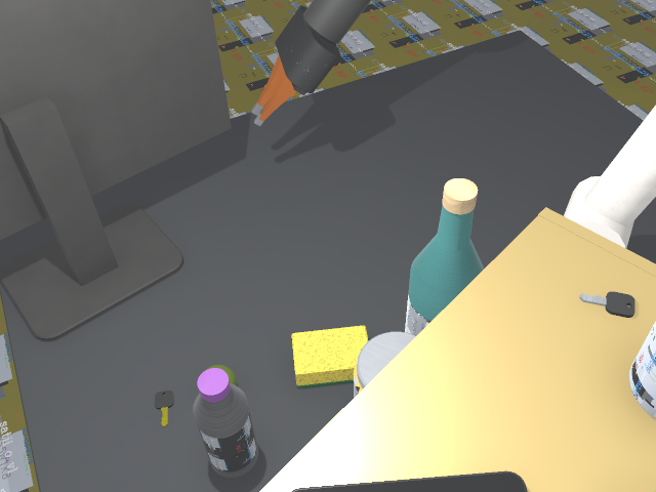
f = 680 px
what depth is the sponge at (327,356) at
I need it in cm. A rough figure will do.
80cm
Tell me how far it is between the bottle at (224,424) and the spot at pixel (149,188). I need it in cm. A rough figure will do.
52cm
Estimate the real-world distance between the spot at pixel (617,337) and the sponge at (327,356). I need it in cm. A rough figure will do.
37cm
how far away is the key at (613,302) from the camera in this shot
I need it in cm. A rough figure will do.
54cm
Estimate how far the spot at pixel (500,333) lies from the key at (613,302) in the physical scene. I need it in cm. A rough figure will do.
10cm
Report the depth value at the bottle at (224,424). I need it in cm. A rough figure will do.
66cm
